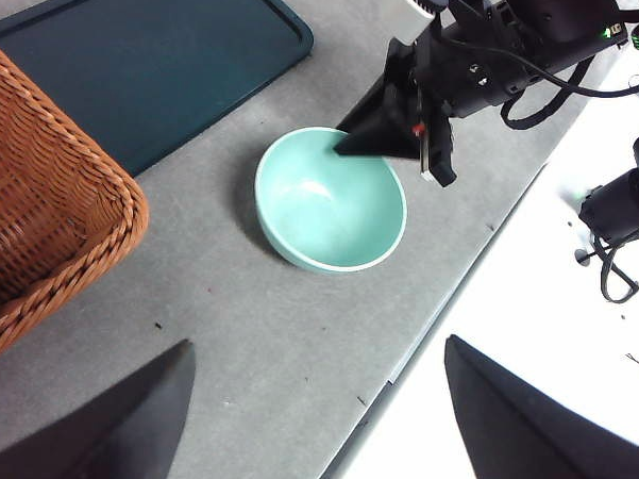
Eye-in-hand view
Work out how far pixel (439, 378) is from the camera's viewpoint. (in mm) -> Approximately 393 mm
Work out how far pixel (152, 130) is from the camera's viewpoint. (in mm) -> Approximately 390 mm
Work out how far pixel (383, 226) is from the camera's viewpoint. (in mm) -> Approximately 393 mm
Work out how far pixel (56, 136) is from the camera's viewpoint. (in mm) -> Approximately 303 mm
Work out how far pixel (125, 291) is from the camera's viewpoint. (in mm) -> Approximately 340 mm
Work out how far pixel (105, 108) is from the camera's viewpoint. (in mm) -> Approximately 384 mm
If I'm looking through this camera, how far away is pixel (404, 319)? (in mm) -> Approximately 404 mm
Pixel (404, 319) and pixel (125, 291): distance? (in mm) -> Approximately 218 mm
